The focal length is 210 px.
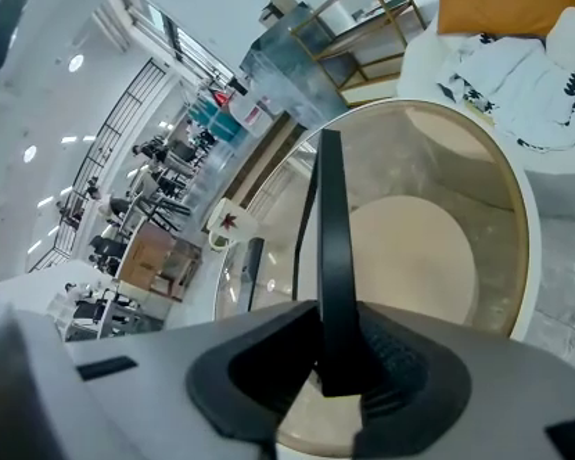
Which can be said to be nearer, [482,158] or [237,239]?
[482,158]

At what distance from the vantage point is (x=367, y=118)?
38.6cm

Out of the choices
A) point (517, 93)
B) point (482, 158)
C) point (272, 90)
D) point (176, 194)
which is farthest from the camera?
point (176, 194)

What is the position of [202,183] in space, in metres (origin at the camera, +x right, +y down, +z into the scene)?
(-1.404, -0.726, 3.399)

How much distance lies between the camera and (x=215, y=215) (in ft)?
1.49

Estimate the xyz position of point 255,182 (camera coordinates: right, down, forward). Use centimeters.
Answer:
(-29.3, -42.2, 187.4)

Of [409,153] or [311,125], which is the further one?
[311,125]

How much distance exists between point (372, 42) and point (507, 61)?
1.00 metres

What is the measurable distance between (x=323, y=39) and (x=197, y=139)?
5961 mm

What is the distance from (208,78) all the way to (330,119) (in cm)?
504.4

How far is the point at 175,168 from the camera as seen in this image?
16.612 feet

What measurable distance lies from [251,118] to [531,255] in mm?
2314

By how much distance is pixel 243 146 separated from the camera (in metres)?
2.43

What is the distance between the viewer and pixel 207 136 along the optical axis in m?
6.05

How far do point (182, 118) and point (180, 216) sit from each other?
15.674 feet

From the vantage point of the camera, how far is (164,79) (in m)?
5.28

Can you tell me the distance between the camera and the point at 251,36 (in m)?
1.71

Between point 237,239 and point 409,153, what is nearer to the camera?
point 409,153

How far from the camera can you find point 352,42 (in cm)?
75.5

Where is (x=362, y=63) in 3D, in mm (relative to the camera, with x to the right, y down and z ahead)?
(498, -1234, 1183)

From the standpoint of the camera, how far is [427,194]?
41.4 cm

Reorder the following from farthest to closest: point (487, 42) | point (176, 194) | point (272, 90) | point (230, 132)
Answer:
point (176, 194) > point (230, 132) > point (272, 90) > point (487, 42)

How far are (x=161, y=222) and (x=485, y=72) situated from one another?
3.42 m
